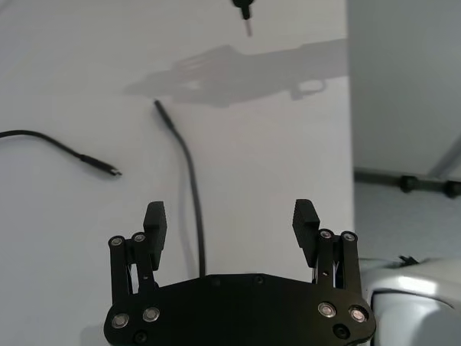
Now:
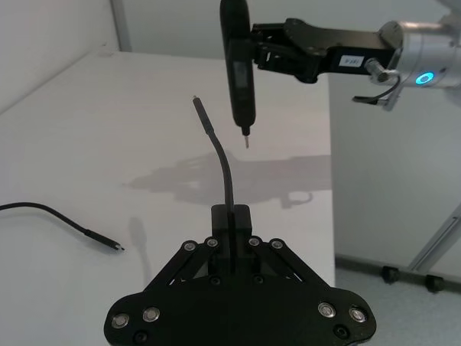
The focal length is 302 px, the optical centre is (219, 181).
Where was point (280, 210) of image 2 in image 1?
[291, 102]
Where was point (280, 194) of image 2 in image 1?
[290, 85]
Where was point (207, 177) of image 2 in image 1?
[208, 76]
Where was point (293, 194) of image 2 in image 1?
[304, 84]
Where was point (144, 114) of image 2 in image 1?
[133, 17]
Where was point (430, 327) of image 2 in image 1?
[446, 230]
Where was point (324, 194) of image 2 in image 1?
[339, 82]
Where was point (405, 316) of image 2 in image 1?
[421, 222]
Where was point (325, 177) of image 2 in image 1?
[340, 63]
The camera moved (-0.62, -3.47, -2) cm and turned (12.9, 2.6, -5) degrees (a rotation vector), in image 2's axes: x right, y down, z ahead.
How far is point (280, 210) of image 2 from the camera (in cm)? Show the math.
Match in image 1: (291, 102)
Lens distortion: small
With the camera's turn undone = (291, 102) rotated by (-12.9, -2.6, 5) degrees = (278, 178)
Shift in y = 178 - 210 = -32 px
Pixels from centre = 178 - 181 = -3 px
Depth = (focal length * move down - pixels from centre * move ahead) / shift = (302 * (-3.47) - (-3) * (-2)) / (-32) = (-1047.94 - 6) / (-32) = -1053.94 / (-32) = 32.9 cm
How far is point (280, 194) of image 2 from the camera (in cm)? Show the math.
Match in image 1: (290, 85)
Lens distortion: small
With the camera's turn undone = (290, 85) rotated by (-12.9, -2.6, 5) degrees = (278, 162)
Shift in y = 162 - 194 = -32 px
Pixels from centre = 162 - 181 = -19 px
Depth = (focal length * move down - pixels from centre * move ahead) / shift = (302 * (-3.47) - (-19) * (-2)) / (-32) = (-1047.94 - 38) / (-32) = -1085.94 / (-32) = 33.9 cm
